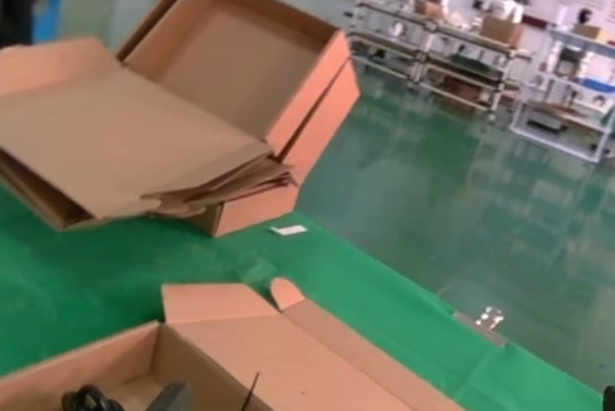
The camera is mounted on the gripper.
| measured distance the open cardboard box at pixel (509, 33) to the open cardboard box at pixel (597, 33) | 75.5 centimeters. |
